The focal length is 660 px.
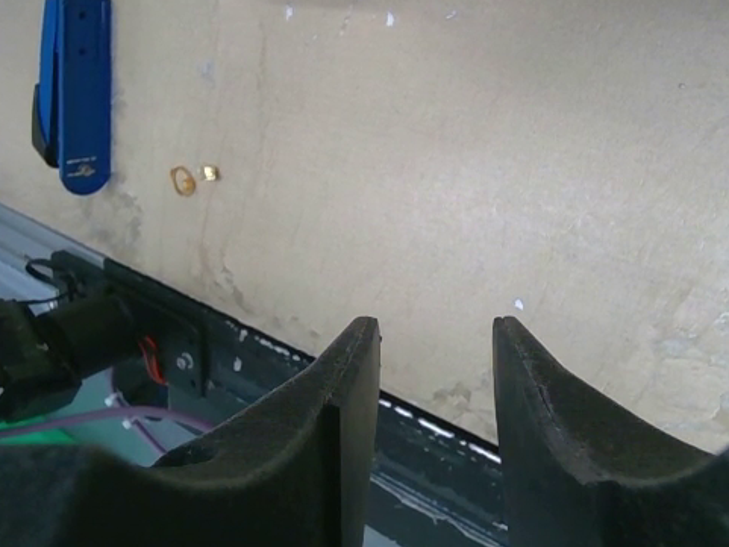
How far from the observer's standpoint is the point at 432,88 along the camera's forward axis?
339 millimetres

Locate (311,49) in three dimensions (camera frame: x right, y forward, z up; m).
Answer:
(-0.030, 0.381, 0.129)

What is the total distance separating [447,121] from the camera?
0.340 meters

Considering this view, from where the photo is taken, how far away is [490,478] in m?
0.401

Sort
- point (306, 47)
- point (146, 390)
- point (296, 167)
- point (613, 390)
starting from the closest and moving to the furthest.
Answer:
point (613, 390), point (306, 47), point (296, 167), point (146, 390)

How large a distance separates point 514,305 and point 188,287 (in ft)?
0.937

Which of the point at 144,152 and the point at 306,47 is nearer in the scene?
the point at 306,47

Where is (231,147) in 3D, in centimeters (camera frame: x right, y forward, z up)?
(-8.8, 45.1, 8.4)

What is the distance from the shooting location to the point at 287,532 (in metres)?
0.062

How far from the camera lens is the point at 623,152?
0.943ft

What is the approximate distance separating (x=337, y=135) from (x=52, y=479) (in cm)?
36.7

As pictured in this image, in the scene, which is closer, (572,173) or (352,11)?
(572,173)

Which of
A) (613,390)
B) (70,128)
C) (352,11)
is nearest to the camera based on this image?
(613,390)

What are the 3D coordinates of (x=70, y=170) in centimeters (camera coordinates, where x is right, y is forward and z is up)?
(-22.2, 52.7, 7.9)

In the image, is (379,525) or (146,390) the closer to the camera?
(379,525)

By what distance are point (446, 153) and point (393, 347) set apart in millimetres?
135

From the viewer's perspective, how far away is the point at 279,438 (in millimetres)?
81

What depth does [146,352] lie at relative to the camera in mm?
580

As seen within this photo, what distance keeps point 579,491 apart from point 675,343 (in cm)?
28.0

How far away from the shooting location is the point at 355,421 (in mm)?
104

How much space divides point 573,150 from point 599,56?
44mm

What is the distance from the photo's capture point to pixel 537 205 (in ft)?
1.062

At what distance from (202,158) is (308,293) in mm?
122
